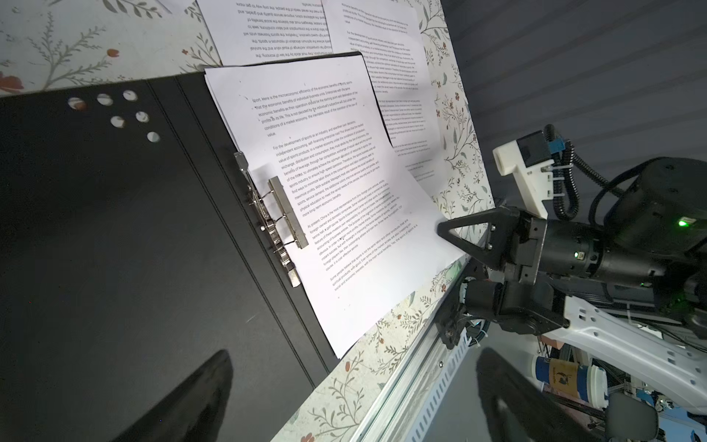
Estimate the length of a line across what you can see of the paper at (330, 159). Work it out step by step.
Real size ≈ 31.8 cm
Opposite edges: (285, 63), (398, 302)
Apparent size = √((398 - 285)² + (302 - 63)²) = 264 px
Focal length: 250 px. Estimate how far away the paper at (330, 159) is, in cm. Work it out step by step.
Depth = focal length · real size / apparent size = 250 · 31.8 / 264 = 30.1 cm
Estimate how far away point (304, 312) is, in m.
0.267
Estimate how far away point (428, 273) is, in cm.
41.0
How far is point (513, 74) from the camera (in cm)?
52.8
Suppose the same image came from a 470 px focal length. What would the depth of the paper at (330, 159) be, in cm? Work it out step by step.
Depth = focal length · real size / apparent size = 470 · 31.8 / 264 = 56.6 cm
